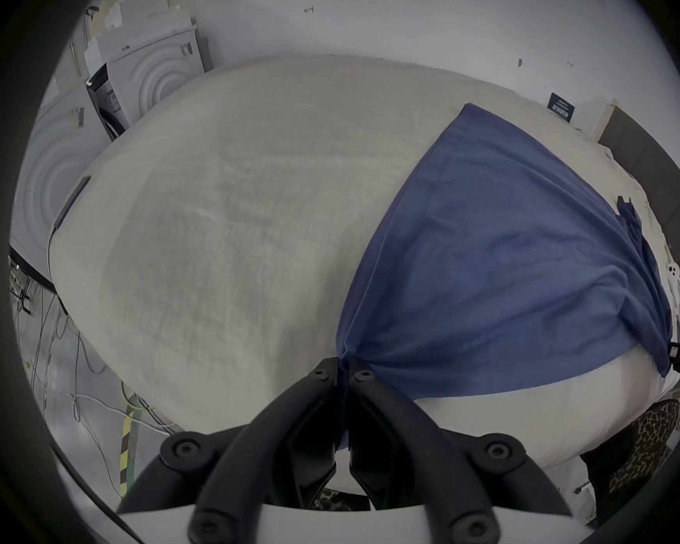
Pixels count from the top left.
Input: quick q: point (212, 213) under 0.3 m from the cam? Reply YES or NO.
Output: YES
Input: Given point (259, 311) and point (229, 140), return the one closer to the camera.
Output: point (259, 311)
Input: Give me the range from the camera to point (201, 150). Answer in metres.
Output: 0.225
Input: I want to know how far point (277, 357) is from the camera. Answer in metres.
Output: 0.116
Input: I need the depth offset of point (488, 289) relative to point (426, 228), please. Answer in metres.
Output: -0.021
